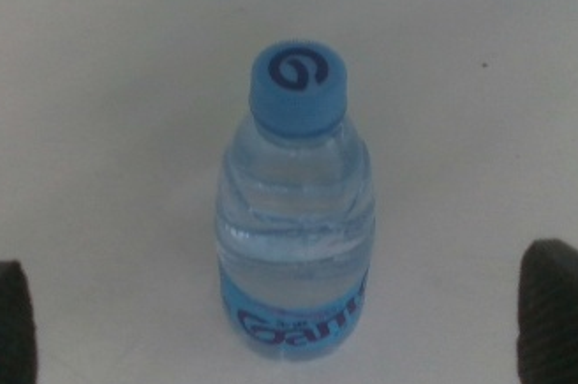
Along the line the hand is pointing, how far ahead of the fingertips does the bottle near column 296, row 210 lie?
15.8 cm

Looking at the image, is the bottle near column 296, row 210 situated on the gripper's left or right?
right

